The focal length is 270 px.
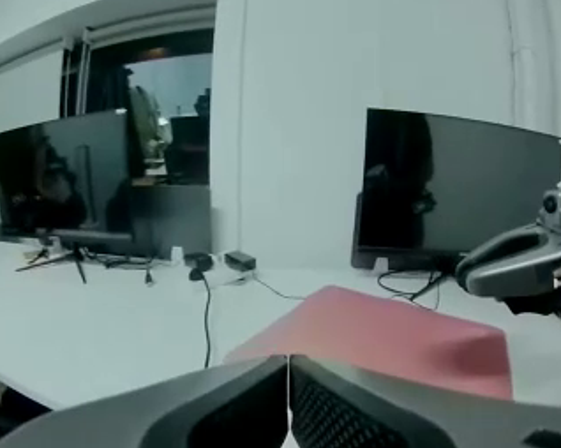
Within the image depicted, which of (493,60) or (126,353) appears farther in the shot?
(493,60)

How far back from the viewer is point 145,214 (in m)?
0.830

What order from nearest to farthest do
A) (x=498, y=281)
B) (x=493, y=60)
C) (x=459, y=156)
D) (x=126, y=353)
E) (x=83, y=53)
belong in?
(x=498, y=281), (x=126, y=353), (x=459, y=156), (x=493, y=60), (x=83, y=53)

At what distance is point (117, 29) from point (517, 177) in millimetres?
1679

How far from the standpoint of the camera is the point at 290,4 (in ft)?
2.536

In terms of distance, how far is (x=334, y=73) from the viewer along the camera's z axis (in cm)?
80.9

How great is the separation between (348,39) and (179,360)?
1.020 m

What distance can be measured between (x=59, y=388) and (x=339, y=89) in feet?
3.356

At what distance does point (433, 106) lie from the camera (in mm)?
807

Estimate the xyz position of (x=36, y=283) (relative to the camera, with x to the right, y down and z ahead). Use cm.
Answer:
(-72.1, 17.3, 61.4)

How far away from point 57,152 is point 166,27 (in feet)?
2.534

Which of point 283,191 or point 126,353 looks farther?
point 283,191

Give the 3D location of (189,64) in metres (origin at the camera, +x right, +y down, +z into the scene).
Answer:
(-0.404, -0.713, 1.052)

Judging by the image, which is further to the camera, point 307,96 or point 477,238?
point 307,96

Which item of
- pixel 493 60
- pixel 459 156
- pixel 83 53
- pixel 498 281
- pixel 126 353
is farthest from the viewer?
pixel 83 53

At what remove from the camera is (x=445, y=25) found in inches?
29.30

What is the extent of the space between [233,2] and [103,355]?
108.0 centimetres

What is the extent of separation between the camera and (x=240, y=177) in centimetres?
88.8

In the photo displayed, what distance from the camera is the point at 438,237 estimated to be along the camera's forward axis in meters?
0.652

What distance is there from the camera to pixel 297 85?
2.705ft

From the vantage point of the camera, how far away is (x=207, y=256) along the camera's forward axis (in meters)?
0.724

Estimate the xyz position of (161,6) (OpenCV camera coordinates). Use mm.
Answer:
(-513, -943, 906)

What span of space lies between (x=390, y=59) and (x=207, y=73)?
74.7 cm
